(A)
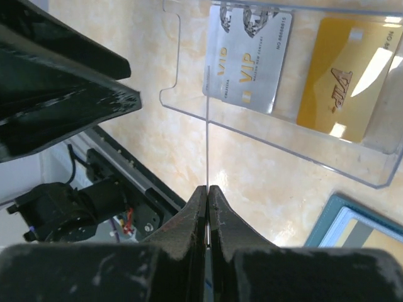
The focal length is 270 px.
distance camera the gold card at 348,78 The depth is 202 mm.
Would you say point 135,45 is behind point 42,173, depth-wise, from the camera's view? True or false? False.
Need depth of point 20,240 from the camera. Looks like 339 mm.
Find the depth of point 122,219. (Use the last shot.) The depth is 499 mm.
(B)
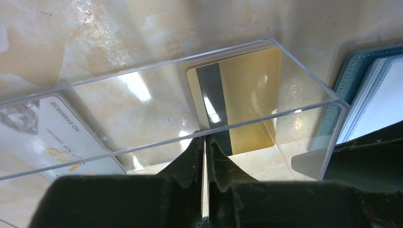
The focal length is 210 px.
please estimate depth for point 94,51 110 mm from the camera.
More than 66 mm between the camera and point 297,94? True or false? True.
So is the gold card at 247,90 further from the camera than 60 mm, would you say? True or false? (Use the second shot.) True.
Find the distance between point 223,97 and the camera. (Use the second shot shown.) About 130 mm from the camera.
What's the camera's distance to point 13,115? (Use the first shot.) Maybe 143 mm.
